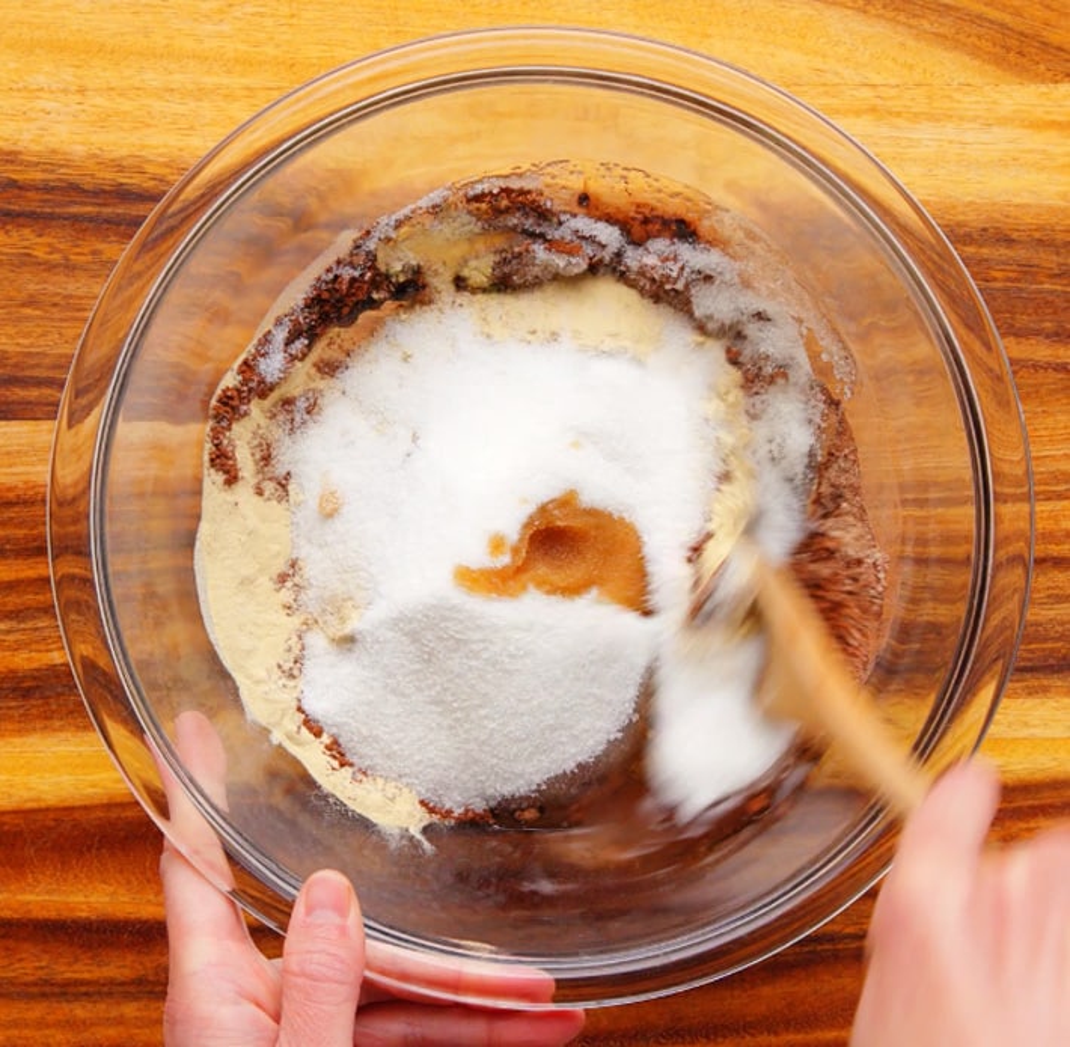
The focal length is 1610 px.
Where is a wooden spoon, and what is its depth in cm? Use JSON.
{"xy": [822, 683], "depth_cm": 43.9}
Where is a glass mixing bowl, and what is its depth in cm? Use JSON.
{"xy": [380, 172], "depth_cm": 45.0}
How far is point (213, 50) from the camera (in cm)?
45.3
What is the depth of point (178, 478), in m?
0.449
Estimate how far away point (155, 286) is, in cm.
43.5
